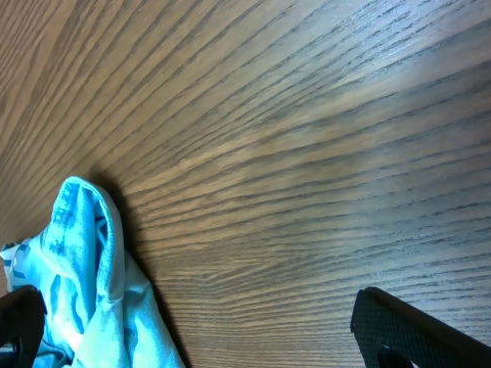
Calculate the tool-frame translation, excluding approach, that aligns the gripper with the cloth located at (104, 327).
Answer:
Move the gripper 66mm left and 117mm down.
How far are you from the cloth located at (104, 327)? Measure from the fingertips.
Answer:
My estimate: 165mm.
